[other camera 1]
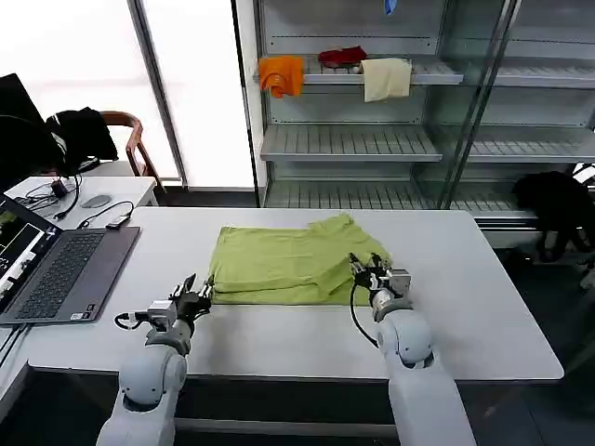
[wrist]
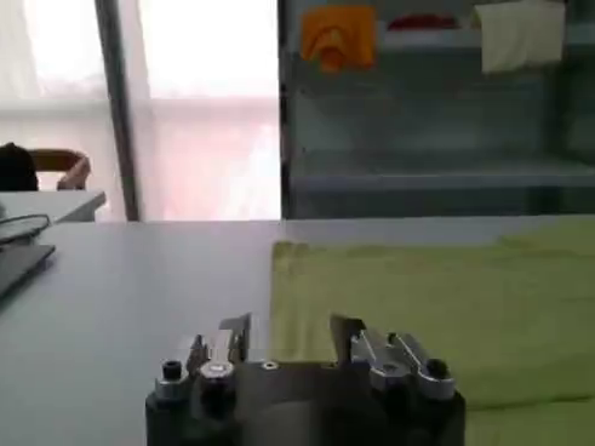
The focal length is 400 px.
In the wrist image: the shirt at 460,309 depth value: 14.0 in
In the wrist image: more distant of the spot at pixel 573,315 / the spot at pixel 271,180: The spot at pixel 271,180
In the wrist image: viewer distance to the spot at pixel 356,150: 57.0 in
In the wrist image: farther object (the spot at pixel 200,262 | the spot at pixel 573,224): The spot at pixel 573,224
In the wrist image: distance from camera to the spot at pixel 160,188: 68.7 in
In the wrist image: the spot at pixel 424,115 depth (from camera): 56.8 in
